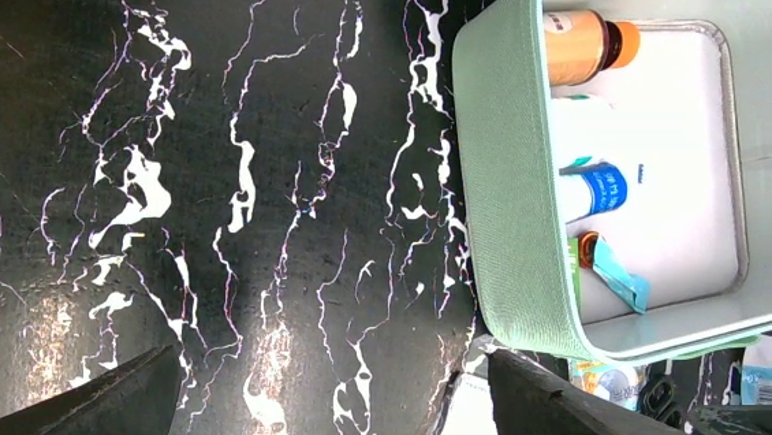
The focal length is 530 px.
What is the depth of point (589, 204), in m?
0.34
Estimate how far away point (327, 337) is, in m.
0.32
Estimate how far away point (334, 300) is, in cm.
32.2
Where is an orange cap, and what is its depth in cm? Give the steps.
Position in the image: (630, 37)
Edge pixels: (624, 64), (628, 22)
Apparent span = sqrt((628 - 624)^2 + (64 - 22)^2) = 42 px
Physical span: about 2.5 cm
Depth = focal length * physical span / apparent span = 530 * 2.5 / 42 = 31.5 cm
